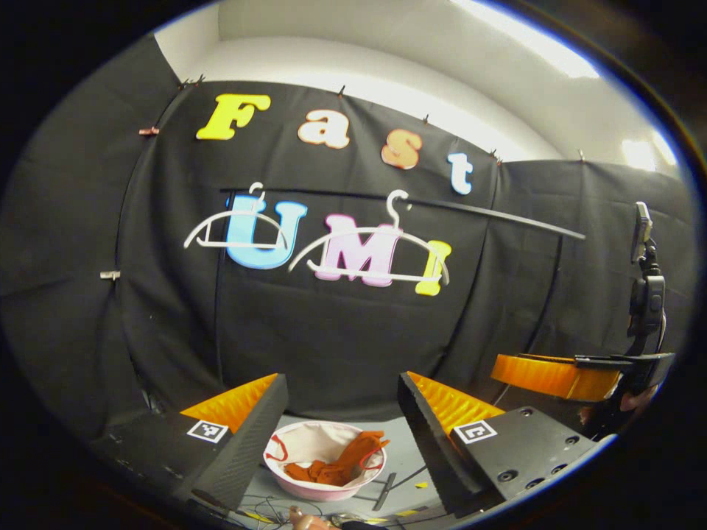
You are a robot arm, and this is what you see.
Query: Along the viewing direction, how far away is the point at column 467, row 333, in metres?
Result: The camera is 1.035m from the point at column 467, row 333.
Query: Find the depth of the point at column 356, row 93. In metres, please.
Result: About 0.952m.
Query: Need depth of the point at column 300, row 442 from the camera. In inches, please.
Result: 24.4in or so.
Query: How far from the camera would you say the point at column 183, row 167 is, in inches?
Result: I'd say 28.7in.
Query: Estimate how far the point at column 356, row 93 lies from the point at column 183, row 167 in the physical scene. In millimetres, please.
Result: approx 971mm
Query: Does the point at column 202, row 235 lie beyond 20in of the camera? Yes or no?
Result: yes
